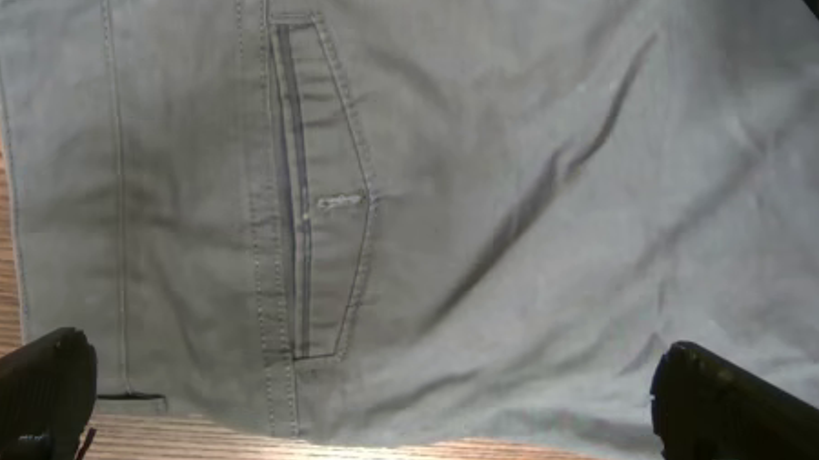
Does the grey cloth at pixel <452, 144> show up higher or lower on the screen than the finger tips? Higher
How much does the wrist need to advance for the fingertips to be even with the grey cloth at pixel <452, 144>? 0.154m
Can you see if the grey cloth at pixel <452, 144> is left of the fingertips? No
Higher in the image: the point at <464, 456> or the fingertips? The fingertips
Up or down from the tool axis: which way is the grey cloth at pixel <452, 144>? Down
